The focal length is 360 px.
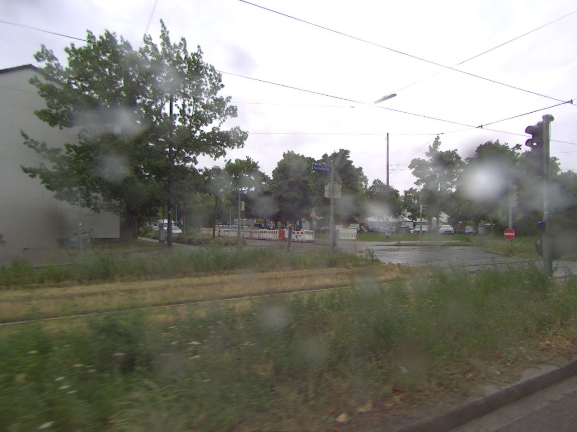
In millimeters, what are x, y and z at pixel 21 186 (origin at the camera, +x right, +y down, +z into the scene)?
(-18087, -1919, 23578)

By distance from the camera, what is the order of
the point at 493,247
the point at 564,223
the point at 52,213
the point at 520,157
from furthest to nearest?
the point at 564,223 → the point at 520,157 → the point at 52,213 → the point at 493,247

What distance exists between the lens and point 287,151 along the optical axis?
175 feet

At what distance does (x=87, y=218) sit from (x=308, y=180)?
2416cm

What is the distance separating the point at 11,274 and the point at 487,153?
40.0 meters

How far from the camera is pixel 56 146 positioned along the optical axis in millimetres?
21297

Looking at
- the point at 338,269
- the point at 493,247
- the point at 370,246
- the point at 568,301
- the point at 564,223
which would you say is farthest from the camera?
the point at 564,223

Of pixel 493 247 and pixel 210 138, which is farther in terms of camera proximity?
pixel 210 138

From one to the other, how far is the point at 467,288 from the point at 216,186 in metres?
24.3

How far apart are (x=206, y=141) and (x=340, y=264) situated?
58.9 ft

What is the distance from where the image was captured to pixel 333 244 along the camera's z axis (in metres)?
14.1

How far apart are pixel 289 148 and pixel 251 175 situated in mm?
7378

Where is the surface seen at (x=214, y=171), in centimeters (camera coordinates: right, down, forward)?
(-562, -327, 2682)

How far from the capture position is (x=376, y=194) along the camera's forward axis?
62.8 meters

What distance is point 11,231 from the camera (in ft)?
61.6

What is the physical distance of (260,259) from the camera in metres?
12.3

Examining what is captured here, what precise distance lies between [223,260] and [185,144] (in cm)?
1487

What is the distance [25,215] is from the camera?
62.8 ft

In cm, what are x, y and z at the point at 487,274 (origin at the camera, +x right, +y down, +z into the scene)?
(362, 103, 655)

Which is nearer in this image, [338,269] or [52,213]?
[338,269]

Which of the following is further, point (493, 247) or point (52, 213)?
point (52, 213)

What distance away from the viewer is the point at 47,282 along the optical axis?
827 cm

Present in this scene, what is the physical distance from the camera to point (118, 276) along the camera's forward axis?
9348 mm
